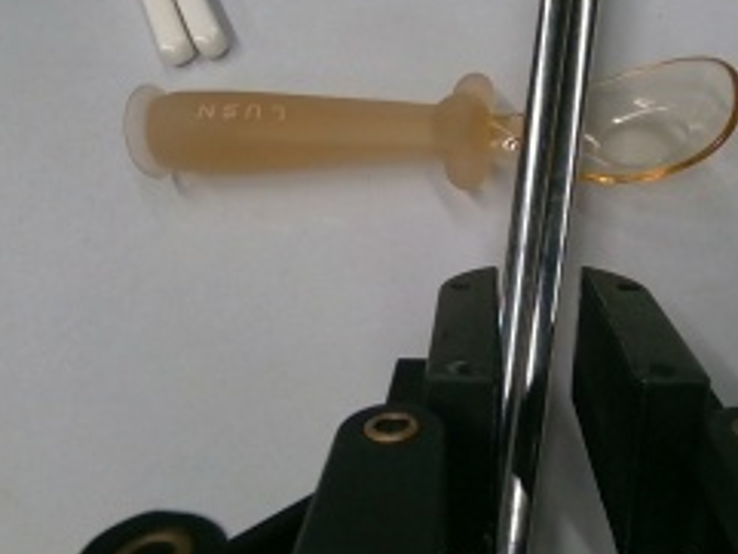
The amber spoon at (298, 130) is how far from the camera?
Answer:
5.8 inches or so.
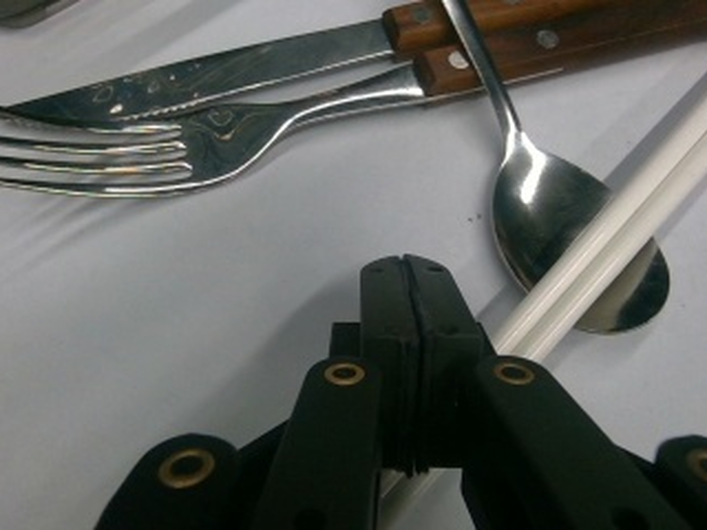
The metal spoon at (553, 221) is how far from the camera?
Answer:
4.5 inches or so.
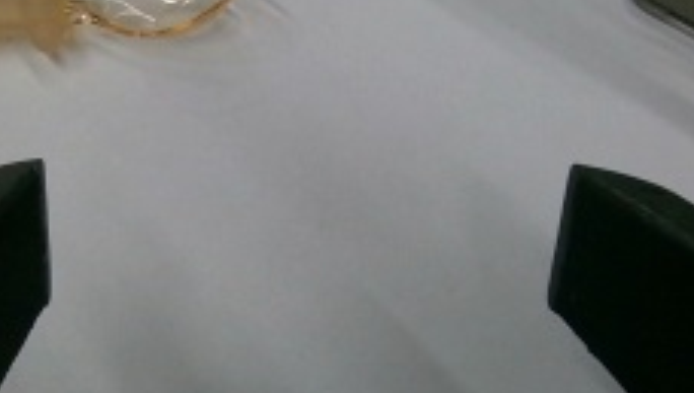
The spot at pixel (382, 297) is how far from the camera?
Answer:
5.4 inches or so.
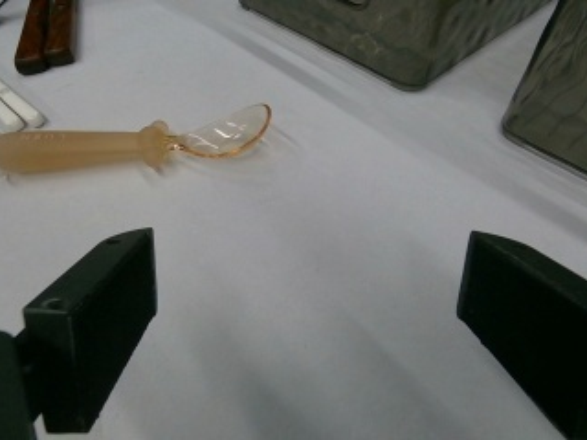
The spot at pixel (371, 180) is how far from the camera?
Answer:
6.7 inches or so.
